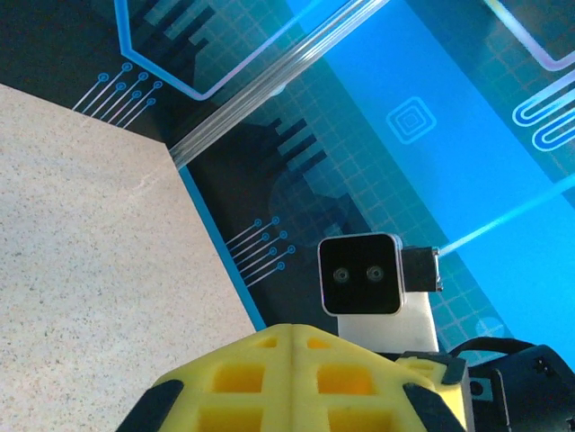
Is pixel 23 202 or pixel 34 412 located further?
pixel 23 202

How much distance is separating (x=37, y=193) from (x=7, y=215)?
0.188 ft

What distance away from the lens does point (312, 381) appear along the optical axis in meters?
0.063

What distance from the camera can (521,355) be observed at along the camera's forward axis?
21.2 centimetres

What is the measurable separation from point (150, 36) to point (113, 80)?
0.339 ft

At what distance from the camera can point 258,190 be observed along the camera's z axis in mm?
800

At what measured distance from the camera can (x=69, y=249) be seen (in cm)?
44.8

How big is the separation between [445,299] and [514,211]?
0.197 meters

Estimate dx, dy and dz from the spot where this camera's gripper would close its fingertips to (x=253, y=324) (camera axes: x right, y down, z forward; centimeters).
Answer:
(-7.1, 19.2, 63.4)

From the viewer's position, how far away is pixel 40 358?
1.145 feet

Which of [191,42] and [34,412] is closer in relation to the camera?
[34,412]

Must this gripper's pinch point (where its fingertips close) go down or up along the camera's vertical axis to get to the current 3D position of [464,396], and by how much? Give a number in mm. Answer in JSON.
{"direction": "down", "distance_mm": 24}

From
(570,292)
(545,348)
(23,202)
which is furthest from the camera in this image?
(570,292)

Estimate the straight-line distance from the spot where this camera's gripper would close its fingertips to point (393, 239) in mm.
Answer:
103

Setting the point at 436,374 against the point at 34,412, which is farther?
the point at 34,412

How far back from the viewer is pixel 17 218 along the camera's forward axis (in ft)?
1.350

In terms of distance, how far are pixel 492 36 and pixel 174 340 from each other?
76.4 centimetres

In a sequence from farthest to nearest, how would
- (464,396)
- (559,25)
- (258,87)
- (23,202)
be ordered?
(258,87), (559,25), (23,202), (464,396)

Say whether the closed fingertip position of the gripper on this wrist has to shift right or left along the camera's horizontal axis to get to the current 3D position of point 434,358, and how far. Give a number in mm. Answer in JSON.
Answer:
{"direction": "right", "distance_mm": 61}

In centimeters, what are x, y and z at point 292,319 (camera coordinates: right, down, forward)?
(1.1, 22.0, 74.6)

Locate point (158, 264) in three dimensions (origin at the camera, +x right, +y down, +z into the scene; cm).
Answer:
(-21.3, 8.0, 57.6)

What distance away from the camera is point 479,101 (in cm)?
64.4

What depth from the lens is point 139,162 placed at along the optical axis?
0.694m

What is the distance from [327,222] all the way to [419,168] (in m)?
0.209

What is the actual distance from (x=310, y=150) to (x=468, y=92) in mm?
323

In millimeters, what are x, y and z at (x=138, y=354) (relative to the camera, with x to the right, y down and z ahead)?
(-191, 178, 447)

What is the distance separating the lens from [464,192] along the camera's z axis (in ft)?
2.104
